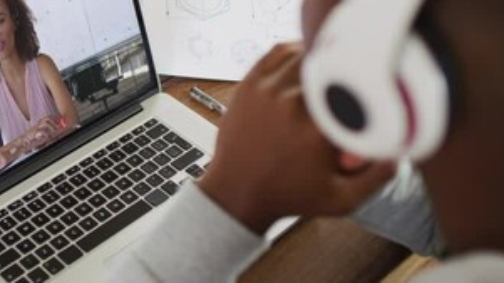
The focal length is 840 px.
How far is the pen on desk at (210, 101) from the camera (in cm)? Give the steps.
Edge pixels: (190, 89), (224, 112)
Physical size ≈ 4.3 cm
Size in pixels = √((224 − 190)² + (112 − 89)²) = 41 px
Distance = focal length × physical size ÷ size in pixels = 840 × 4.3 ÷ 41 = 88.1 cm
